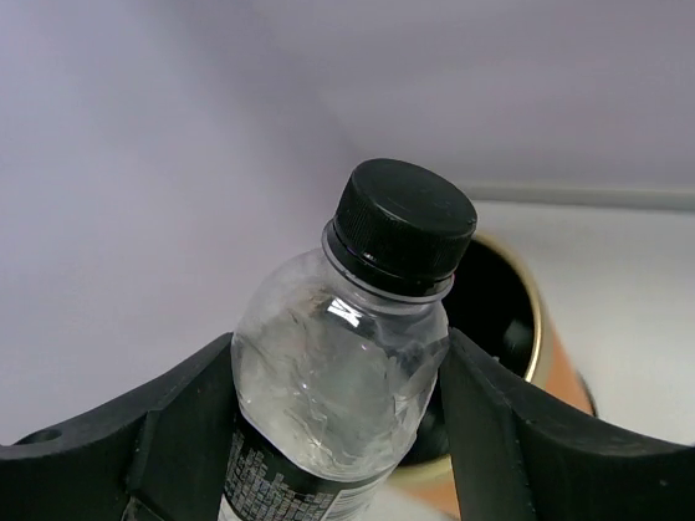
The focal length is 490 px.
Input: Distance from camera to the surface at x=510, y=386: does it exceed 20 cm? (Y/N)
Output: N
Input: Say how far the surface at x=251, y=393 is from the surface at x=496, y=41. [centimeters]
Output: 56.1 cm
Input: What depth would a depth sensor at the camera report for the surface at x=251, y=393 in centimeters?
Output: 12.2 cm
